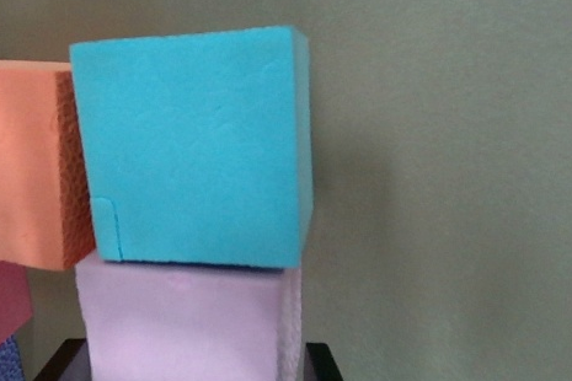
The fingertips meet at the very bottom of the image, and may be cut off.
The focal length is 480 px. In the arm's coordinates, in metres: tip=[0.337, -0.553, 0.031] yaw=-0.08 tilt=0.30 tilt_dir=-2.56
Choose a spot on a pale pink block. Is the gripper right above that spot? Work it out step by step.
Pale pink block: at (186, 357)
Going straight down, the gripper lands at: (196, 375)
Gap right in the picture: about 0.003 m
Gap up in the picture: about 0.021 m
Picture right, in the arm's axes = (cos(yaw), sin(yaw)) = (cos(-0.08), sin(-0.08)) = (0.997, -0.080)
Picture up, in the arm's axes = (-sin(yaw), cos(yaw)) = (0.080, 0.997)
Move = gap right * picture right + gap up * picture up = 0.003 * (0.997, -0.080) + 0.021 * (0.080, 0.997) = (0.005, 0.021) m
New position = tip + move = (0.337, -0.553) + (0.005, 0.021) = (0.342, -0.532) m
Length of the move = sqrt(0.005^2 + 0.021^2) = 0.022 m
Lined up (within 0.02 m)? 0.022 >= 0.02, so no
